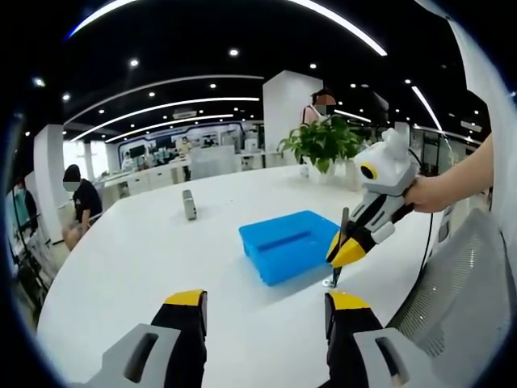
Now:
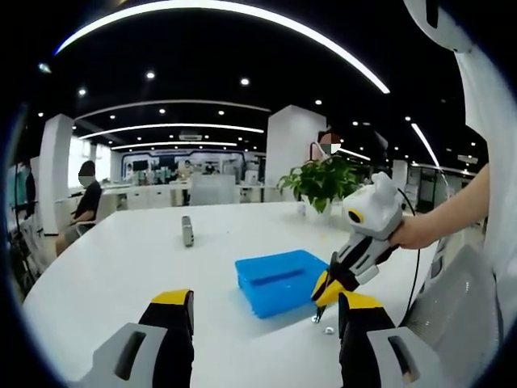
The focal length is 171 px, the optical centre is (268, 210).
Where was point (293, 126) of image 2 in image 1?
[289, 91]
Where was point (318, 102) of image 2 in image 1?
[313, 66]
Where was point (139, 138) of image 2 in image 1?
[132, 125]
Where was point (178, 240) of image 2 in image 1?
[181, 215]
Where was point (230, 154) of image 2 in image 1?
[227, 126]
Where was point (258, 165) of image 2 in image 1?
[256, 133]
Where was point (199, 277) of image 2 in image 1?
[206, 251]
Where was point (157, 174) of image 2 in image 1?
[155, 156]
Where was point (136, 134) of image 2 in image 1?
[129, 122]
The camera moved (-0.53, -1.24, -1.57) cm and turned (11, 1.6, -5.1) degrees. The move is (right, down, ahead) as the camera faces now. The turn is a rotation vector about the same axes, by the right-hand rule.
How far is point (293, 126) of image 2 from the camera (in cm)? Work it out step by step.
Same point in image 1: (289, 91)
Lens distortion: too large to triangulate
Depth by eye ~ 311.1 cm
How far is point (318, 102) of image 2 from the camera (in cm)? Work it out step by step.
Same point in image 1: (313, 66)
Lens distortion: too large to triangulate
Depth by eye ~ 290.2 cm
